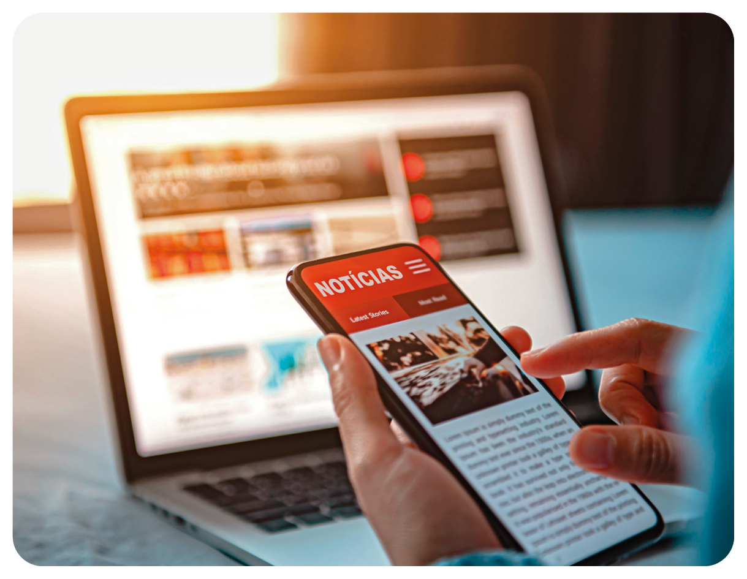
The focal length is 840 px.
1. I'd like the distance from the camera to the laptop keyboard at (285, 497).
44.1 centimeters.
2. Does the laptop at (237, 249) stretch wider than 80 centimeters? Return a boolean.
False
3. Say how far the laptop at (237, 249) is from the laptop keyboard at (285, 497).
15.1 centimeters.
